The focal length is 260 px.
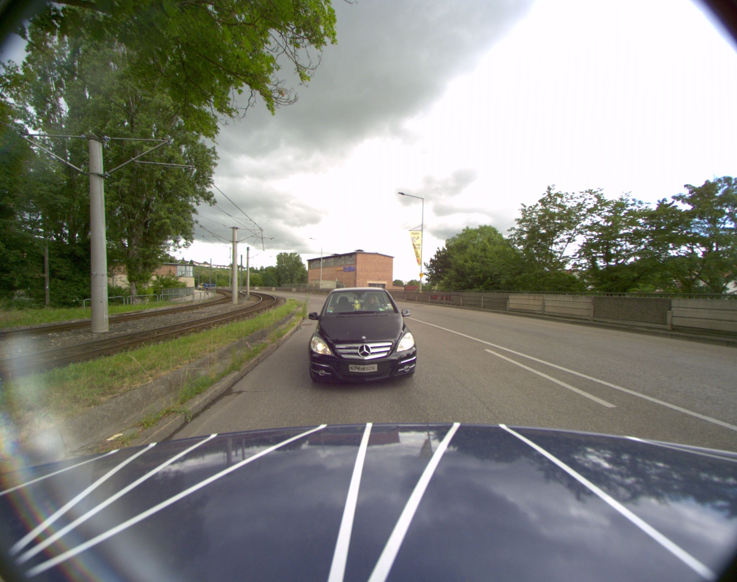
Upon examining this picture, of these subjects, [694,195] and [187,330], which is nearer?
[187,330]

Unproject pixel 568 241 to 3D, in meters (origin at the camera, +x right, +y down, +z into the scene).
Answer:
(13.75, -3.65, 17.89)

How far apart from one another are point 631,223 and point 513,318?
891 centimetres

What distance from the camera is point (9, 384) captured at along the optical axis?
174 inches

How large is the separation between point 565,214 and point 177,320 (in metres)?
24.6

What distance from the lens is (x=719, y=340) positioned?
6.26 m

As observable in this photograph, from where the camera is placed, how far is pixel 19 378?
457 centimetres

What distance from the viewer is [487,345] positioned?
23.3 feet

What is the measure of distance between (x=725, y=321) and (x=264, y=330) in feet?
39.7

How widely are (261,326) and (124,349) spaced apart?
11.6ft

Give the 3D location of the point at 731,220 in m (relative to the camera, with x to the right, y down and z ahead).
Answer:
(15.49, -3.13, 11.09)

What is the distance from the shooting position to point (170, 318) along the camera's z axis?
13.4 metres

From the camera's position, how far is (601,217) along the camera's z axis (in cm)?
1623

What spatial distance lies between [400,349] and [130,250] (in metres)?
26.6

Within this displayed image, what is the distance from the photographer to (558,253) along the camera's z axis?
18947 millimetres

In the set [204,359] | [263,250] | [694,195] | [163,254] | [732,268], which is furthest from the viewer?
[263,250]

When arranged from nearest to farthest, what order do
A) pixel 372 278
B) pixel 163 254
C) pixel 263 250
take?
pixel 163 254, pixel 263 250, pixel 372 278

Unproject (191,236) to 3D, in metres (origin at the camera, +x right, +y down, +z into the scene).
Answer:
(-17.76, -5.73, 25.77)

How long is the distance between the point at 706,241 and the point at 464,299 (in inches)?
416

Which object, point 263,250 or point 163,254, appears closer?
point 163,254

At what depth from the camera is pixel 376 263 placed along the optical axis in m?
58.3

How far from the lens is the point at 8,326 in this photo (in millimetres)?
10253

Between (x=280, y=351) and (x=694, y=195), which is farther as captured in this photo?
(x=694, y=195)
